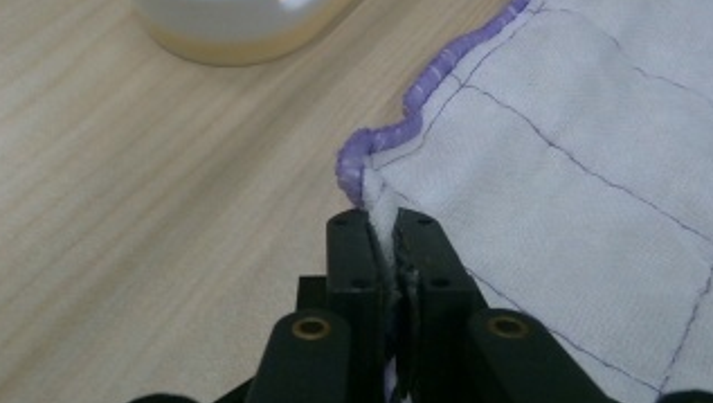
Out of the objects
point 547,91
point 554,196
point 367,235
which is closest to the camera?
point 367,235

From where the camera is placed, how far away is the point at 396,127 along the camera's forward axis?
123mm

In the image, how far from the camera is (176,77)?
0.147m

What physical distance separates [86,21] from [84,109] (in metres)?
0.037

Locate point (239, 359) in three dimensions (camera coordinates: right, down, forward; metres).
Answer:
(-0.026, 0.035, 0.108)

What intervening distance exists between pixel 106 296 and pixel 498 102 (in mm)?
111

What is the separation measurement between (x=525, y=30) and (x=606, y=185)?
0.210 feet

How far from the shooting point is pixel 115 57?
0.493 feet

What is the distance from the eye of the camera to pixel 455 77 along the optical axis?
0.459ft

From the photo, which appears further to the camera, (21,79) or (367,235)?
(21,79)

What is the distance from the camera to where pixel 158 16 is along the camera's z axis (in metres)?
0.139

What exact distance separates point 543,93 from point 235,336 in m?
0.103

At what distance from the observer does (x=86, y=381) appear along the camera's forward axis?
104 mm

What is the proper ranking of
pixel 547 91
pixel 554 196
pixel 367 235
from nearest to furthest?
pixel 367 235
pixel 554 196
pixel 547 91

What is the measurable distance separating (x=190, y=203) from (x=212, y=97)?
3.6 cm

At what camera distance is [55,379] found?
0.341ft

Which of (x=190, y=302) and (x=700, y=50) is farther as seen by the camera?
(x=700, y=50)

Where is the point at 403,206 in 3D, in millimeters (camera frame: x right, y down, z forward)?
(10, 1, 108)

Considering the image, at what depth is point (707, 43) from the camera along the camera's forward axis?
15.6 centimetres

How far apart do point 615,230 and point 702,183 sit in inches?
1.17

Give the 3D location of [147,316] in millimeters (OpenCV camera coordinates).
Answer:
(-49, 27, 112)

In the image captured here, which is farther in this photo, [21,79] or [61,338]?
[21,79]

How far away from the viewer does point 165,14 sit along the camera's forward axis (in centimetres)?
13.6
